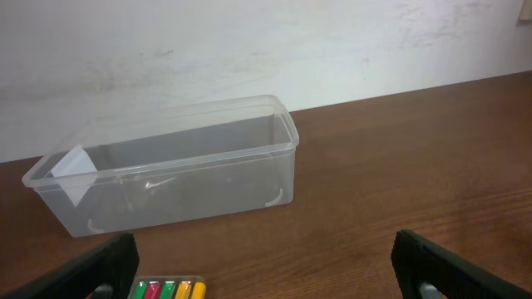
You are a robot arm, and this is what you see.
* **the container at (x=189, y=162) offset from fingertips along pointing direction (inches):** 7.6
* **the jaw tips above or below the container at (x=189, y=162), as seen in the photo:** below
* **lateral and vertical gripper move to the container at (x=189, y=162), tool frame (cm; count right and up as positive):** -8.6, -7.2
